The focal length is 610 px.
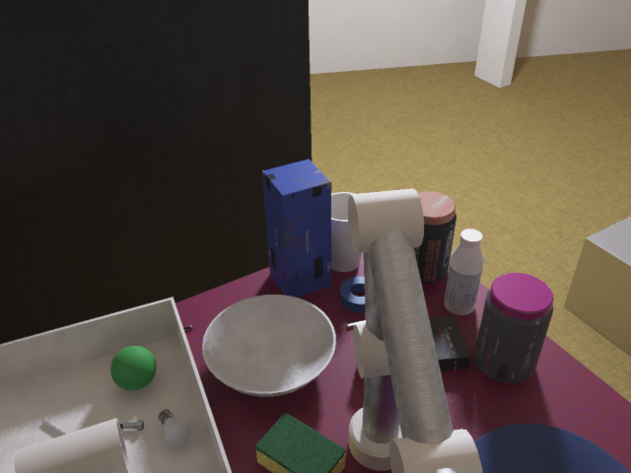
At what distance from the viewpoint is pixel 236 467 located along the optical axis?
0.74 metres

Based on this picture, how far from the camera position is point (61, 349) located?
2.768 feet

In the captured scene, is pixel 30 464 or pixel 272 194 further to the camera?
pixel 272 194

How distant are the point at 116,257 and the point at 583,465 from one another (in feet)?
3.10

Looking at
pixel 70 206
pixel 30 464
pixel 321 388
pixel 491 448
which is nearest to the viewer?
pixel 30 464

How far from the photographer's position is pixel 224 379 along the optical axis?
80.4cm

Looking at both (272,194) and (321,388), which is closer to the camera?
(321,388)

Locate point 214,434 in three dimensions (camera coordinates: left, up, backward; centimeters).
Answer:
(11.6, -22.7, -70.0)

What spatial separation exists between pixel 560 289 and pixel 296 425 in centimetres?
159.7

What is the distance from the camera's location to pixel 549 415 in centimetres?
79.3

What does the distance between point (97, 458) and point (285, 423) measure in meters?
0.22

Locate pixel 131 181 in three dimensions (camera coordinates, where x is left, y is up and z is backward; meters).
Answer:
(0.362, 0.108, -1.203)

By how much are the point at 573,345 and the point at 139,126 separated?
4.763ft

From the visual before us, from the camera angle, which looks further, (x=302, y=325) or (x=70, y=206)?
(x=70, y=206)

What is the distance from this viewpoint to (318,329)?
878 mm

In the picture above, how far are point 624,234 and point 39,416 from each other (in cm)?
169.1

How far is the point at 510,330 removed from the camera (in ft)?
2.53

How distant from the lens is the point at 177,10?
107.6cm

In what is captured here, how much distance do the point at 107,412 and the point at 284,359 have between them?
24.5 centimetres

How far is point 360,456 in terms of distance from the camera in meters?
0.73

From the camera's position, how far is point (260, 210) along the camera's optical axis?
1.42 metres

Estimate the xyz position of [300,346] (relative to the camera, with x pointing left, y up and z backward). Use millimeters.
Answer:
(22, -160, -887)

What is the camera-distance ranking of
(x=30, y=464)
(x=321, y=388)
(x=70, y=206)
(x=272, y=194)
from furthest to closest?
1. (x=70, y=206)
2. (x=272, y=194)
3. (x=321, y=388)
4. (x=30, y=464)
